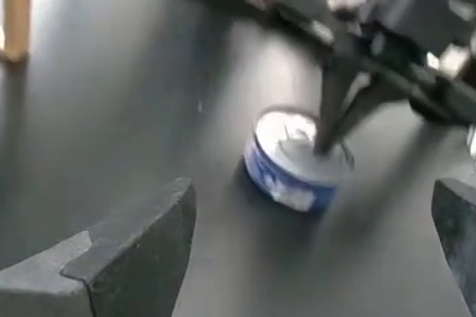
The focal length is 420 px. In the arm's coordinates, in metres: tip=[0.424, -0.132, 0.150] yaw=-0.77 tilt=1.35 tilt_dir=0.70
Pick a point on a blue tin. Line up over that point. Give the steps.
Blue tin: at (296, 160)
Spot straight below the gripper: below the image
Gap right in the image ≈ 0.051 m
Gap up in the image ≈ 0.160 m
Image right, in the arm's axes = (cos(yaw), sin(yaw)) = (cos(-0.77), sin(-0.77)) = (0.718, -0.696)
Image up, in the arm's axes = (-sin(yaw), cos(yaw)) = (0.696, 0.718)
Move = gap right × image right + gap up × image up = 0.051 × (0.718, -0.696) + 0.160 × (0.696, 0.718) = (0.148, 0.079) m
Goal = tip + move = (0.424, -0.132) + (0.148, 0.079) = (0.572, -0.053) m
Distance to move = √(0.148² + 0.079²) = 0.168 m
Already lined up (within 0.02 m)? 0.168 ≥ 0.02, so no
